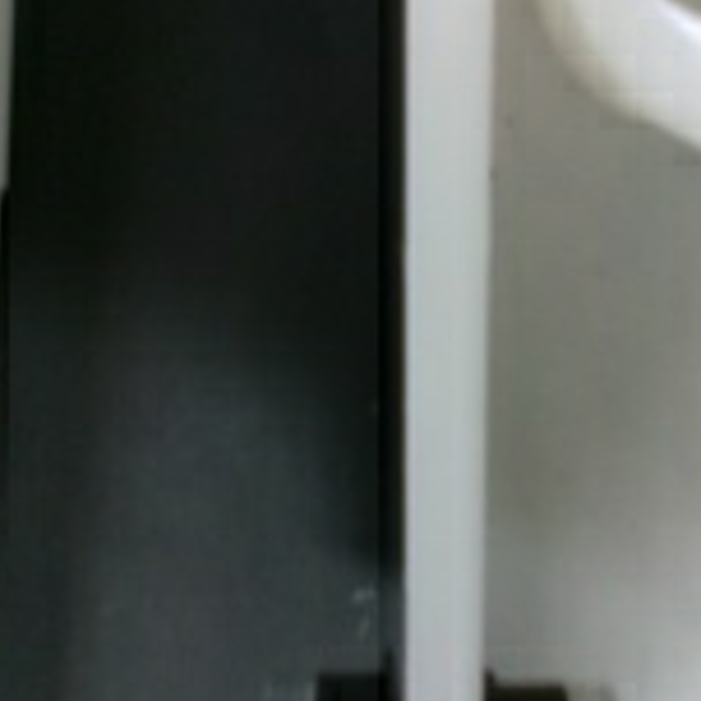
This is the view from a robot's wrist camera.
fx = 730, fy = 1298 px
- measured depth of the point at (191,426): 108 millimetres.
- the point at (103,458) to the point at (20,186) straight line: 25 millimetres.
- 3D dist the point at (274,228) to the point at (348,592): 32 millimetres.
